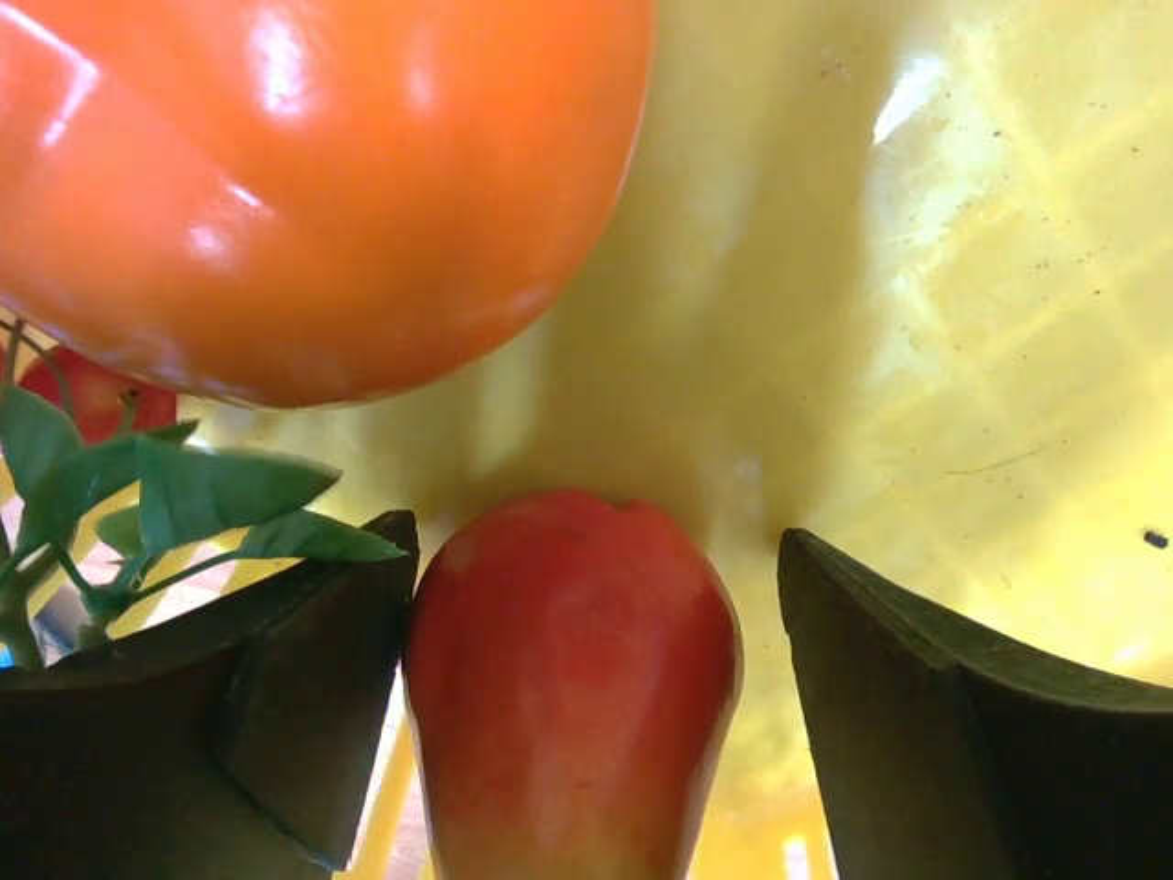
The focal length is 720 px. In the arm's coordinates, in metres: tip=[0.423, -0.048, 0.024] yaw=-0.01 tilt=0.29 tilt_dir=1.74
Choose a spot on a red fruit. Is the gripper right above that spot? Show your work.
Red fruit: pixel (572, 660)
Going straight down, the gripper lands at: (594, 535)
Gap right in the image ~ 0.000 m
Gap up in the image ~ 0.012 m (as if seen from straight overhead; perspective puts the point's pixel below the landing spot)
Image right, in the arm's axes = (cos(yaw), sin(yaw)) = (cos(-0.01), sin(-0.01)) = (1.000, -0.010)
Image up, in the arm's axes = (-sin(yaw), cos(yaw)) = (0.010, 1.000)
Move = gap right * image right + gap up * image up = 0.000 * (1.000, -0.010) + 0.012 * (0.010, 1.000) = (0.000, 0.012) m
Goal = tip + move = (0.423, -0.048) + (0.000, 0.012) = (0.423, -0.036) m
Distance to move = sqrt(0.000**2 + 0.012**2) = 0.012 m
Lined up (within 0.02 m)? 0.012 < 0.02, so yes
